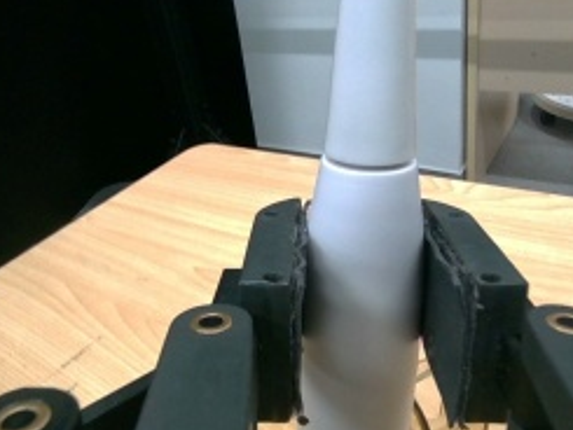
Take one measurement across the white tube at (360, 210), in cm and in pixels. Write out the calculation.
Physical span ≈ 2.0 cm
Opposite edges: (309, 208), (419, 213)
Apparent span = √((419 - 309)² + (213 - 208)²) = 110 px
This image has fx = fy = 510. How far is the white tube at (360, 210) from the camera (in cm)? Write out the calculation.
Distance from the camera = focal length · physical span / apparent span = 510 · 2.0 / 110 = 9.3 cm
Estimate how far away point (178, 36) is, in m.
1.336
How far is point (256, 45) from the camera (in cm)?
155.8
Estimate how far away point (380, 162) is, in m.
0.086
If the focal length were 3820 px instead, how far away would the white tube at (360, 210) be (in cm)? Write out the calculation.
Distance from the camera = focal length · physical span / apparent span = 3820 · 2.0 / 110 = 69.5 cm
